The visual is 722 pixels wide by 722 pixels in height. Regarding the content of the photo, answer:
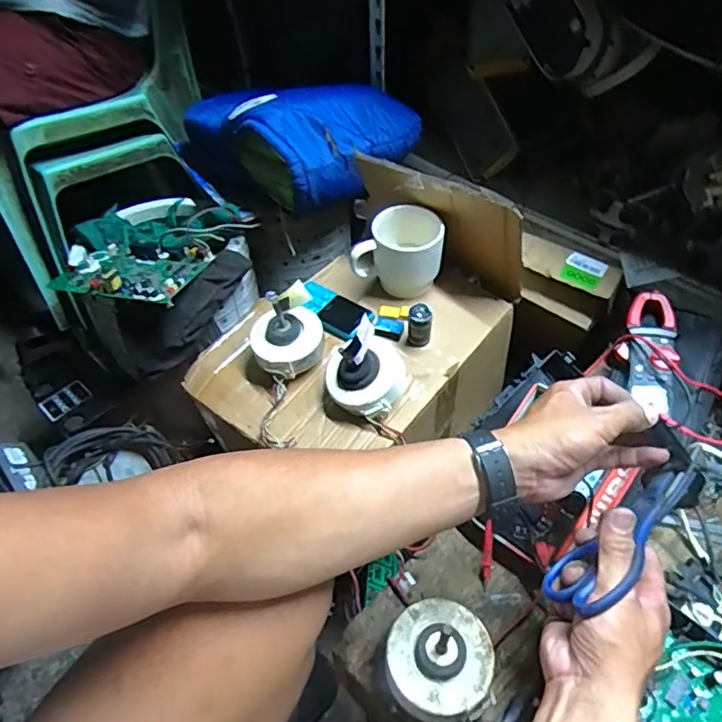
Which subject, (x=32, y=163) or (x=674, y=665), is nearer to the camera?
(x=674, y=665)

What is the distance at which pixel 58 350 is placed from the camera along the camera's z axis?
1.186m

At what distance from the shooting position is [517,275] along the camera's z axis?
2.419ft

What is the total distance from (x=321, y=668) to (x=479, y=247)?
0.639 meters

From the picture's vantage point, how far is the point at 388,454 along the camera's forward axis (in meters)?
0.418

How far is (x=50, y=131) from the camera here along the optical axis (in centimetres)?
91.9

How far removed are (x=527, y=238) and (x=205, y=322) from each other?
19.54 inches

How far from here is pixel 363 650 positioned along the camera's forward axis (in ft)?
1.700

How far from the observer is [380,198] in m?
0.810

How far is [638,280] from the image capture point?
2.481 ft

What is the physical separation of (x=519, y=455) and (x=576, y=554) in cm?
10.2

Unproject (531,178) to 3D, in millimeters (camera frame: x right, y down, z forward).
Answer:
(292, -313, 944)

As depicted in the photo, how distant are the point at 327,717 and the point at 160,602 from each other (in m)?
0.528

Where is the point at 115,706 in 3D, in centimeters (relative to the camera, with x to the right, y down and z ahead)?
(-17.2, 24.2, 38.7)

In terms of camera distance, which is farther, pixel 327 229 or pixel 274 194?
pixel 327 229

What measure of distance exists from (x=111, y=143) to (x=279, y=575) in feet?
3.090

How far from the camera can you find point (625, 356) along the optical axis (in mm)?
648

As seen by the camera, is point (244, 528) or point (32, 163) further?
point (32, 163)

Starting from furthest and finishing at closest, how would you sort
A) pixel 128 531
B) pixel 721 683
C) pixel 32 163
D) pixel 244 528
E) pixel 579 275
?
pixel 32 163
pixel 579 275
pixel 721 683
pixel 244 528
pixel 128 531

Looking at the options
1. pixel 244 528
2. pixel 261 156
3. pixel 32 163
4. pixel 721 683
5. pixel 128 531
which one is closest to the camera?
pixel 128 531

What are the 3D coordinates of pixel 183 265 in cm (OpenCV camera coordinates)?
(-26.7, -14.3, 82.6)

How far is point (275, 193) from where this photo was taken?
898mm

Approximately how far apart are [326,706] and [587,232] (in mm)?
763
